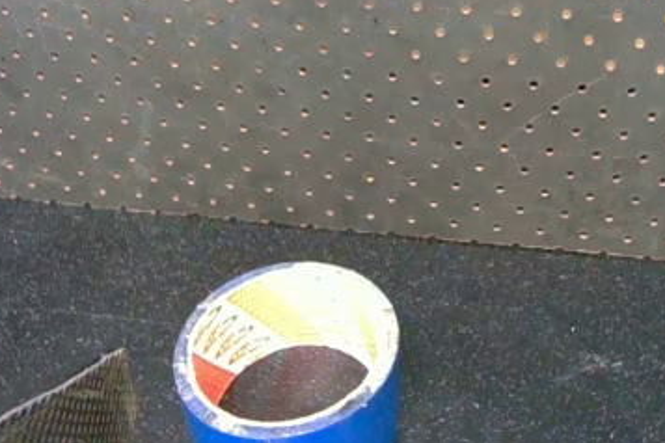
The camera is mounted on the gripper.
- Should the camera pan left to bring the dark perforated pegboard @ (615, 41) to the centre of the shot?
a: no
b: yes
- a
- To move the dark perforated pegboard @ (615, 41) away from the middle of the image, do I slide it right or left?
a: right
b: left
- a
